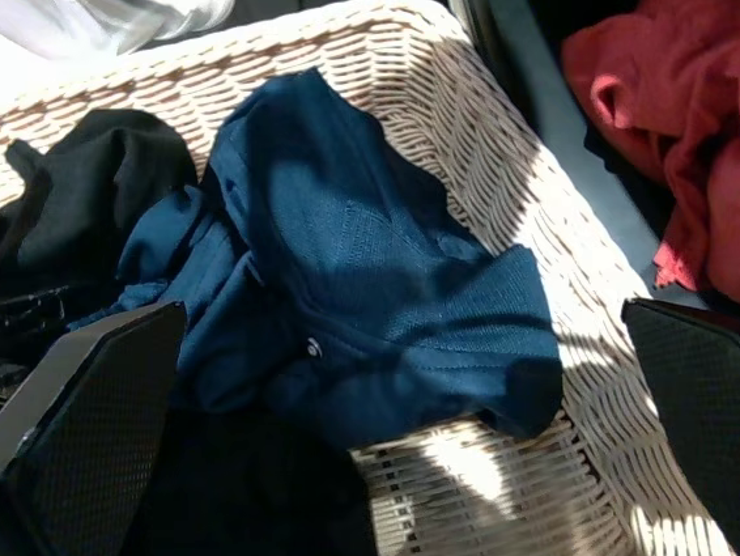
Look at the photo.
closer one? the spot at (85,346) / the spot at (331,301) the spot at (85,346)
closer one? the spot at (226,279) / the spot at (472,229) the spot at (226,279)
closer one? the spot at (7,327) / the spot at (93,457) the spot at (93,457)
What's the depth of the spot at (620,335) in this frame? 193 mm
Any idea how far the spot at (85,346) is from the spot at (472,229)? 228 mm
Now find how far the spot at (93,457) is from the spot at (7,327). 152 mm
